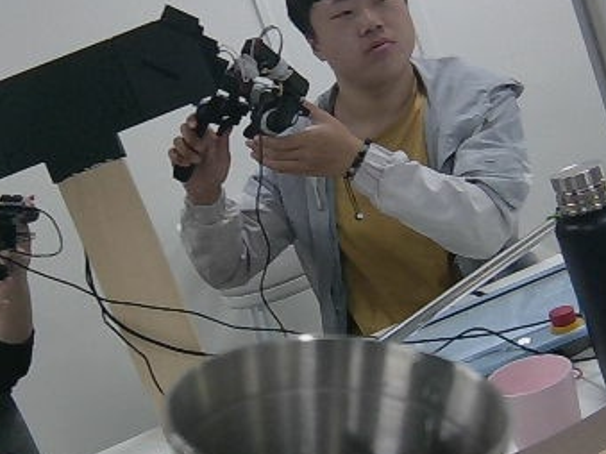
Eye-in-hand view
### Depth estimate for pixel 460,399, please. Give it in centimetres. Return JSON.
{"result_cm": 11.4}

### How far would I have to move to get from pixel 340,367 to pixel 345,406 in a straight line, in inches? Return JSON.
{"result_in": 0.2}

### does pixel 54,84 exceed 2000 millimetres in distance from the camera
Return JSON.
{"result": false}

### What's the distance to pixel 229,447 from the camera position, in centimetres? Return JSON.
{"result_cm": 11.5}

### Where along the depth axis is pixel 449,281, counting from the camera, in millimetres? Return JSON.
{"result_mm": 1446}

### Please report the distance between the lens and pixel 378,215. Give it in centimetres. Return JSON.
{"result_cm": 142.8}

